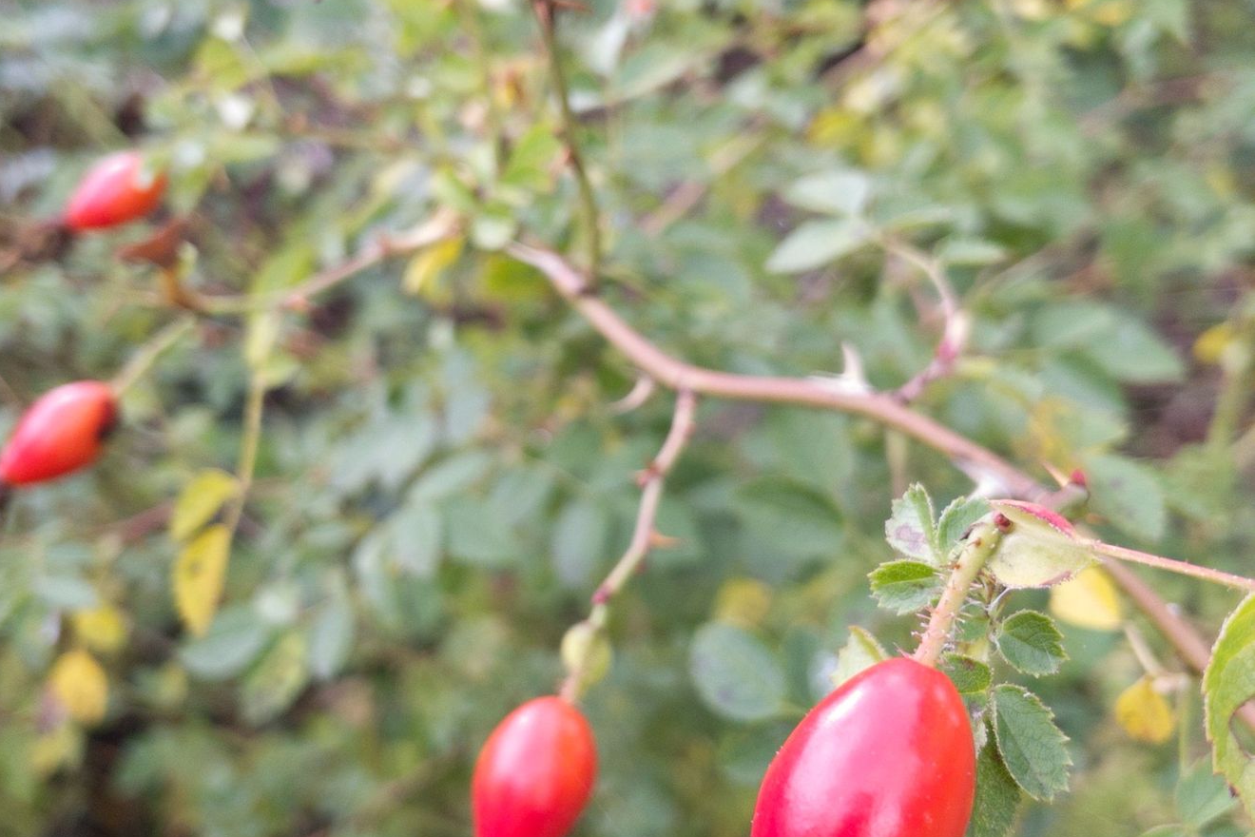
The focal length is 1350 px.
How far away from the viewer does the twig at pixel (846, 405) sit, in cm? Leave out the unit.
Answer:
13.5
